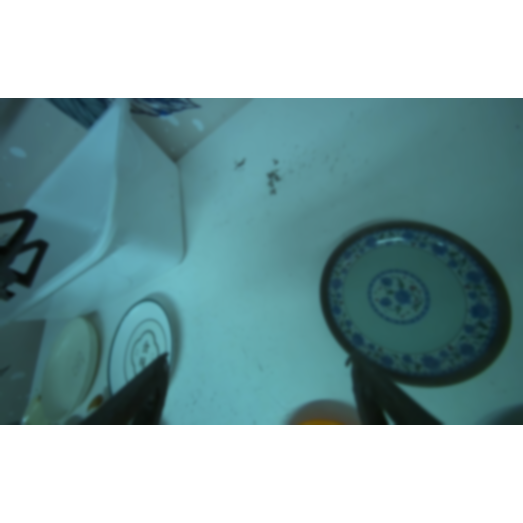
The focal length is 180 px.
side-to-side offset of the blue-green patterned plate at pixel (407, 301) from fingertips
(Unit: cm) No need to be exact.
right: 16 cm
